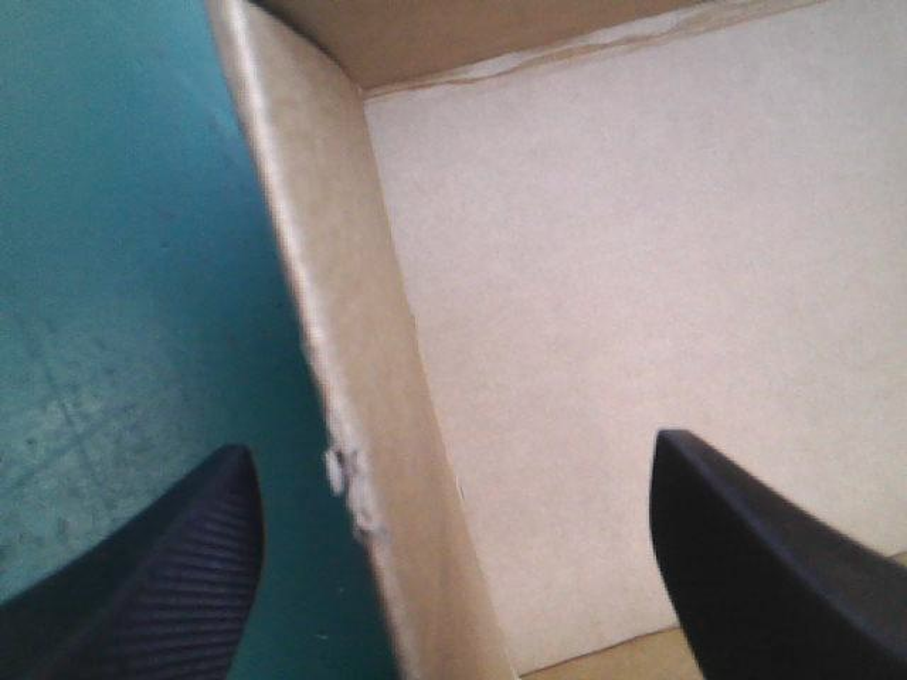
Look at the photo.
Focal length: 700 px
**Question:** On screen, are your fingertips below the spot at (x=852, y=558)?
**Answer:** Nope

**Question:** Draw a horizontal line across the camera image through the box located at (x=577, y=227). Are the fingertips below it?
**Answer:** Yep

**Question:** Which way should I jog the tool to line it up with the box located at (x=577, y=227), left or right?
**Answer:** Right

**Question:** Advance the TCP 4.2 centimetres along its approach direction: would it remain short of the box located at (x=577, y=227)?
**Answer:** Yep

